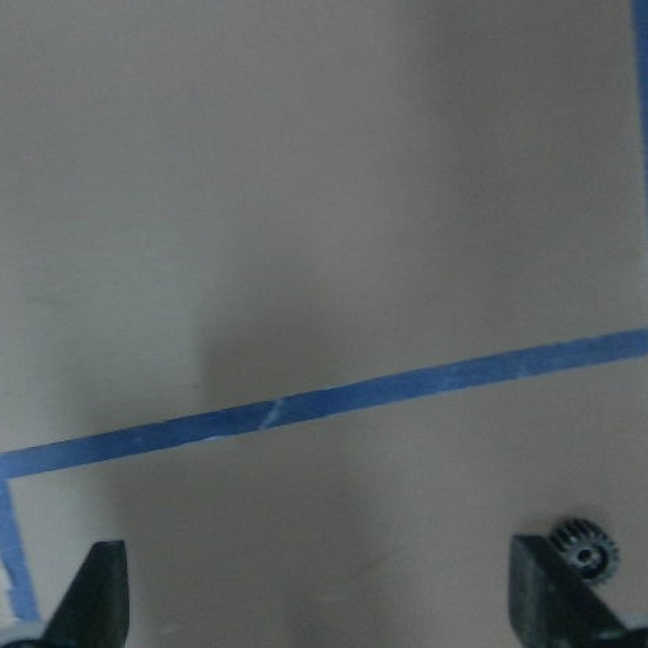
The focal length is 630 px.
**Question:** What's the approach distance from the fingertips to the small black toothed bearing gear (millimetres)?
**Answer:** About 61 mm along the axis.

**Question:** What left-right shift would put the TCP in line with the small black toothed bearing gear (millimetres)?
**Answer:** Best guess: 100 mm to the right.

